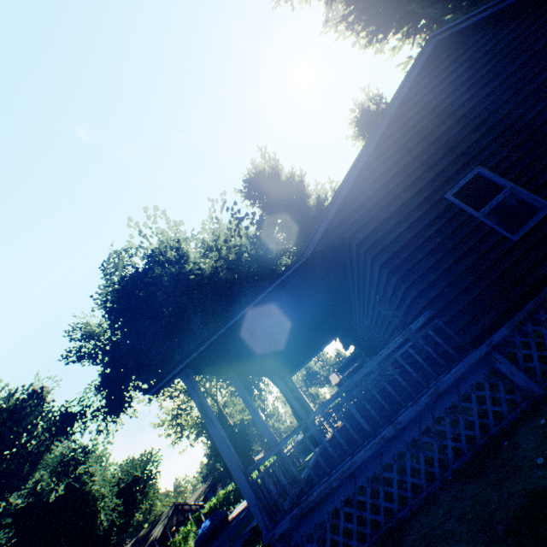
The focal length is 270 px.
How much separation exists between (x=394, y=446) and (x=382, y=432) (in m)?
0.28

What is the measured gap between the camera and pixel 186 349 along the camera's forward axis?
74.3ft

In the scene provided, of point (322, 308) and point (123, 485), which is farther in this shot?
point (123, 485)

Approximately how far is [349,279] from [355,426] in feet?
15.6

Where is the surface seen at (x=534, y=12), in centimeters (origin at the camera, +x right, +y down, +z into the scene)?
(665, -665, 697)

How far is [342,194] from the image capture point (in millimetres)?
6141

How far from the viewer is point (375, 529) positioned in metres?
4.68

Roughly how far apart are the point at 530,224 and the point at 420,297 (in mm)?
2511

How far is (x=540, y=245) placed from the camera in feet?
16.9

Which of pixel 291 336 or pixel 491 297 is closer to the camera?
pixel 491 297

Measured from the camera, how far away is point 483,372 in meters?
4.79

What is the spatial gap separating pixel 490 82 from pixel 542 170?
9.01ft

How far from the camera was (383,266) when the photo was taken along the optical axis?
5.85 m

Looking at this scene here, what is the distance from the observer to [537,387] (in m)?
4.46

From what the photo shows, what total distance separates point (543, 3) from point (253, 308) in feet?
34.9

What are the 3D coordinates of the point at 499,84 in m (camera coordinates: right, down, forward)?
(5.41, -4.53, 6.55)

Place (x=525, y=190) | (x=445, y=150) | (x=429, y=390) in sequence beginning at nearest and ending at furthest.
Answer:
(x=429, y=390) < (x=525, y=190) < (x=445, y=150)

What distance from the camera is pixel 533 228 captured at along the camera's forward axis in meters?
5.27

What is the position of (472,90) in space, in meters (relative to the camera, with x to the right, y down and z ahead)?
(4.87, -4.50, 6.71)

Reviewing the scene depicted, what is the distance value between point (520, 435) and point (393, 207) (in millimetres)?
4567

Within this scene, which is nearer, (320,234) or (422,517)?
(422,517)

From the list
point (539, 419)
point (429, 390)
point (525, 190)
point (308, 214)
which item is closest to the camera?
point (539, 419)

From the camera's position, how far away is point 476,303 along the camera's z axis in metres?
5.11
